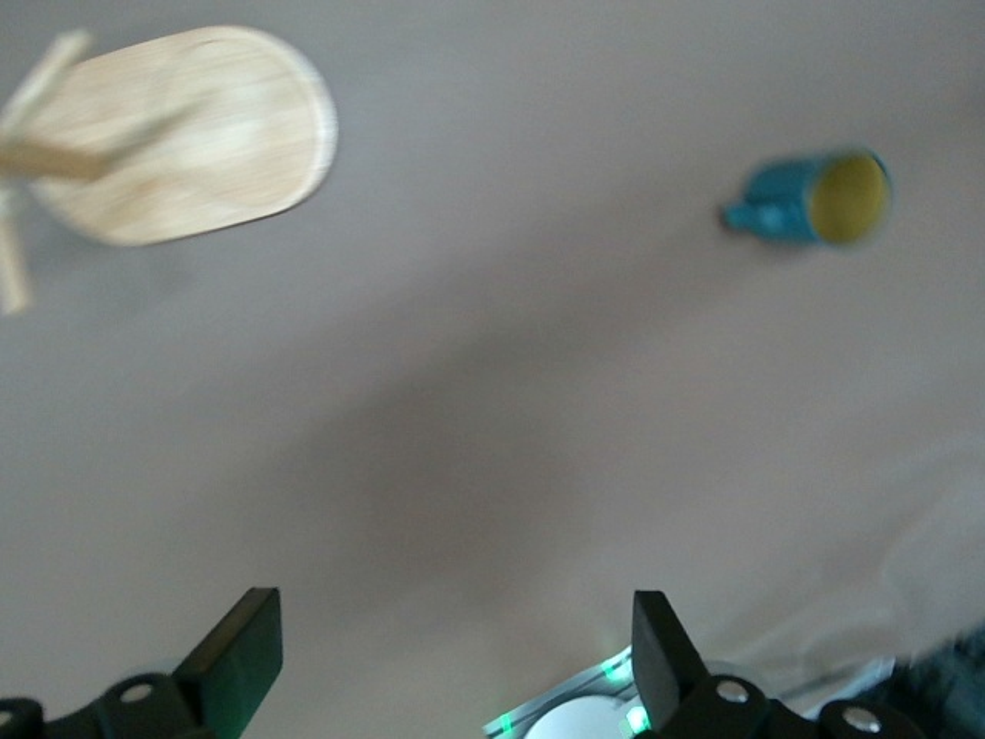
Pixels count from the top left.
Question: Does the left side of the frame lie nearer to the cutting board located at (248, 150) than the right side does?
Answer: yes

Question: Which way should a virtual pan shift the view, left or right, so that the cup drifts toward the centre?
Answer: right

